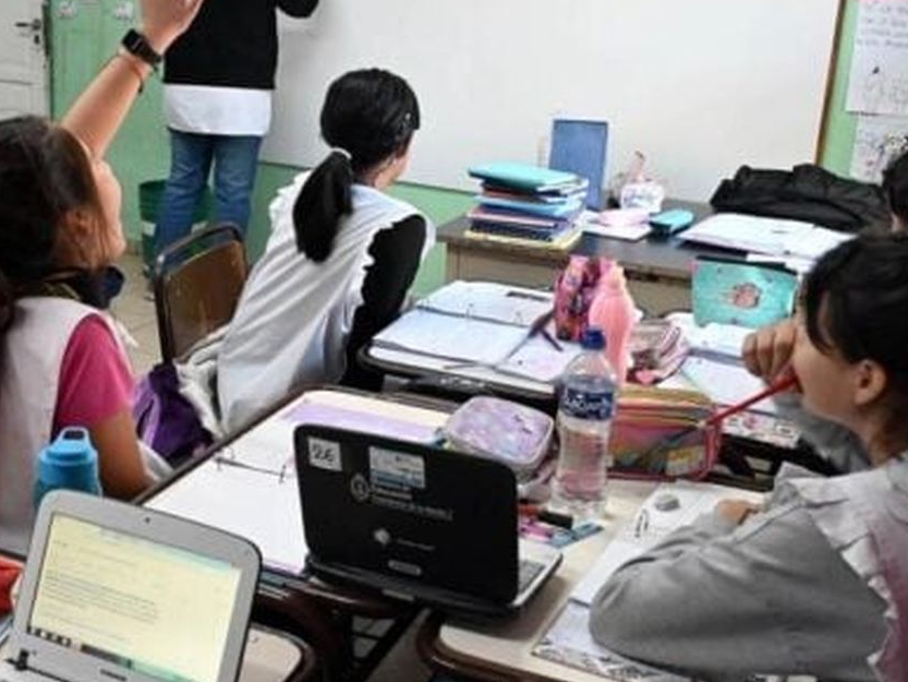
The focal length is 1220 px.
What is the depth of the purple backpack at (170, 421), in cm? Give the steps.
Edges: (145, 377), (189, 460)
Physical span ≈ 19.0 cm
Span in the image = √((189 - 145)² + (460 - 377)²) = 94 px
Depth = focal length · physical span / span in the image = 1220 · 19.0 / 94 = 246.6 cm
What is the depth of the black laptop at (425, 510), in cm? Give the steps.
Edges: (297, 491), (559, 557)
Physical span ≈ 31.4 cm
Span in the image = √((559 - 297)² + (557 - 491)²) = 270 px
Depth = focal length · physical span / span in the image = 1220 · 31.4 / 270 = 141.9 cm
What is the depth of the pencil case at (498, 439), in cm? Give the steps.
Edges: (457, 408), (549, 456)
Physical span ≈ 15.2 cm
Span in the image = √((549 - 457)² + (456 - 408)²) = 104 px
Depth = focal length · physical span / span in the image = 1220 · 15.2 / 104 = 178.3 cm
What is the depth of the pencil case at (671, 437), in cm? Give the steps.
Edges: (610, 434), (720, 433)
Physical span ≈ 16.3 cm
Span in the image = √((720 - 610)² + (434 - 433)²) = 110 px
Depth = focal length · physical span / span in the image = 1220 · 16.3 / 110 = 180.8 cm
